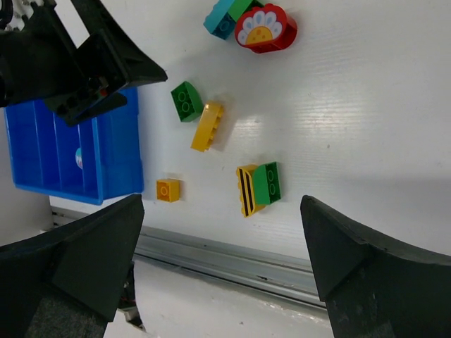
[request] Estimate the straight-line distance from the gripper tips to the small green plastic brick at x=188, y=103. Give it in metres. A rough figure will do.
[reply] 0.26 m
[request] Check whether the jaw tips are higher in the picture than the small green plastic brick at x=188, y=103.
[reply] no
